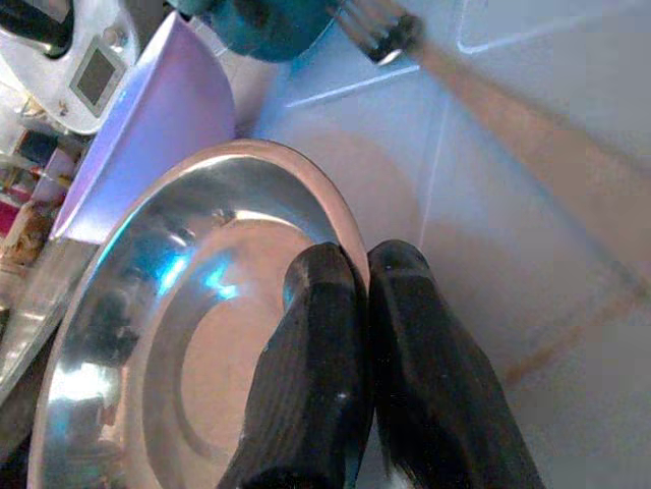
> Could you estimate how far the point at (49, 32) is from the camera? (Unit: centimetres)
Approx. 42.5 cm
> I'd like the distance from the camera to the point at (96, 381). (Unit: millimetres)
Approx. 166 mm
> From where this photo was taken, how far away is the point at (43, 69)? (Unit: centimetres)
Approx. 46.0 cm
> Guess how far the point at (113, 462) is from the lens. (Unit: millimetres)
Approx. 154 mm
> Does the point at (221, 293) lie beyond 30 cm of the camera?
No
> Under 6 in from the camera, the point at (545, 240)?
Yes
